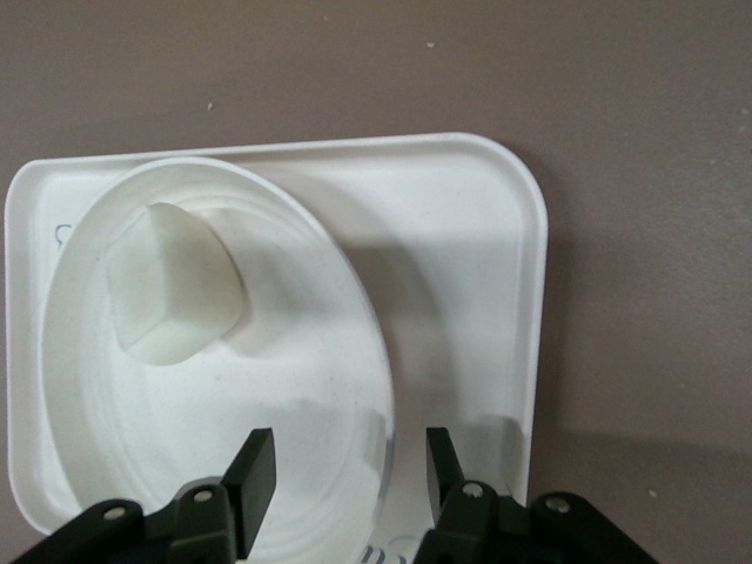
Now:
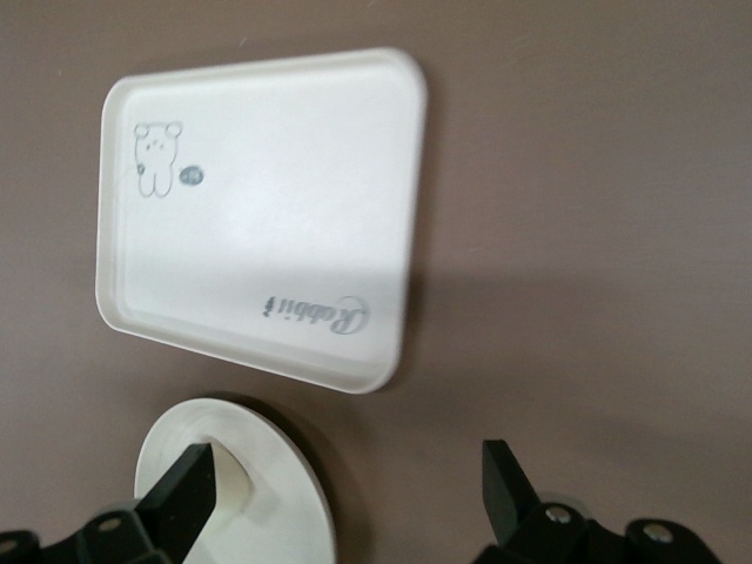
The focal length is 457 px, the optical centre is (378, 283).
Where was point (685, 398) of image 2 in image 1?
out of view
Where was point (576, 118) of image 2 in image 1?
out of view
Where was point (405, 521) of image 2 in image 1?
out of view
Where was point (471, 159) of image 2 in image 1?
[623, 342]
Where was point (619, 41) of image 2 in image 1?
out of view
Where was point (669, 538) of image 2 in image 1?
on the gripper
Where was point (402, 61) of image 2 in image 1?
[487, 170]
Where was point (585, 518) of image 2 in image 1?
on the gripper
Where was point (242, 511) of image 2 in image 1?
out of view
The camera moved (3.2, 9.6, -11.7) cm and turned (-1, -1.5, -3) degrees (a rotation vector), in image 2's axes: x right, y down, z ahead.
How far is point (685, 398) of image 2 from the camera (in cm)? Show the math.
In image 1: out of view, so can't triangulate
Depth by eye ≈ 22.9 cm
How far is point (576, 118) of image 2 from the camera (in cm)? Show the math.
In image 1: out of view, so can't triangulate
Depth by eye ≈ 24.4 cm
